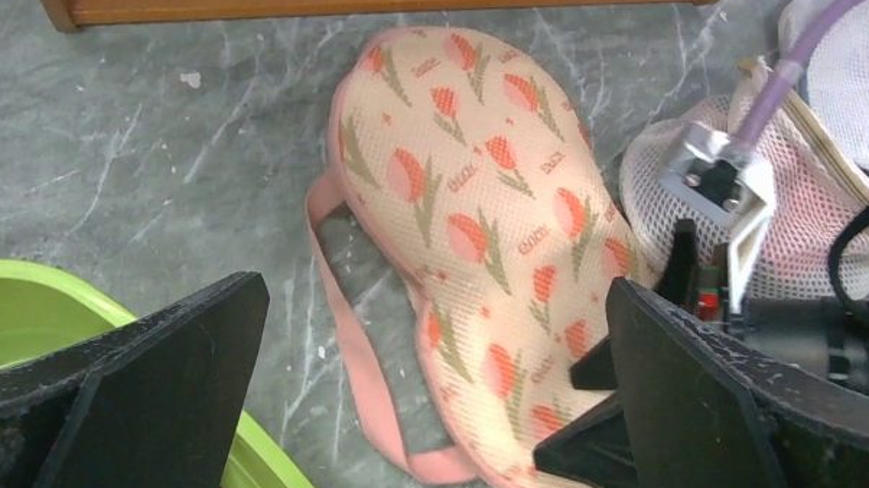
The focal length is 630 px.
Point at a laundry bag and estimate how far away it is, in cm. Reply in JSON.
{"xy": [487, 225], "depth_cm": 35.2}
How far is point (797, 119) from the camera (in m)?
0.38
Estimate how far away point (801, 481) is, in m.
0.07
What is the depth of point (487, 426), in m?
0.33
